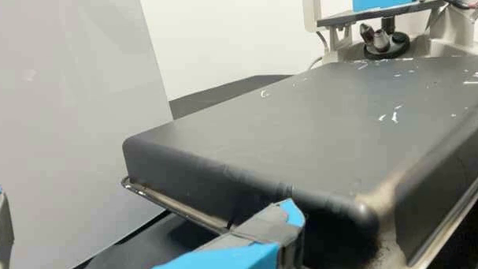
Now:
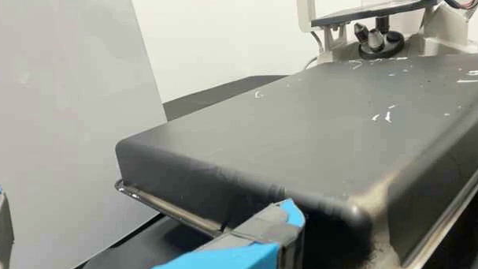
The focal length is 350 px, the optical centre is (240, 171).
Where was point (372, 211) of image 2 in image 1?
[380, 210]
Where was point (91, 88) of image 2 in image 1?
[99, 86]
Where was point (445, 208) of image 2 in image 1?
[451, 208]
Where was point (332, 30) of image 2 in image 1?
[338, 30]
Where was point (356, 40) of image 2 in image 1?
[361, 40]
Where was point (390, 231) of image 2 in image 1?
[397, 230]
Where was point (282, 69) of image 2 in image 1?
[287, 69]
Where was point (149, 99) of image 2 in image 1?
[154, 97]
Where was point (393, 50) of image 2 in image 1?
[399, 51]
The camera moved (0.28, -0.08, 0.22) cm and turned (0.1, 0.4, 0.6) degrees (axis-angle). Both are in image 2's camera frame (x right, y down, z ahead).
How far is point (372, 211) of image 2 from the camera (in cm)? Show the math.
In image 1: (380, 210)
Lens distortion: small
Corrected for the turn = (380, 210) rotated by (-0.1, -0.4, -0.6) degrees = (378, 209)
Disparity in x = 378 - 372 = 6 px, too small to triangulate
Depth ≈ 16.0 cm
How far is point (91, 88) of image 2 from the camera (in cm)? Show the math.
In image 1: (99, 86)
Lens distortion: small
Corrected for the turn = (99, 86) rotated by (-0.1, -0.4, -0.6) degrees = (95, 88)
Disparity in x = 95 - 91 = 4 px, too small to triangulate
Depth ≈ 35.6 cm
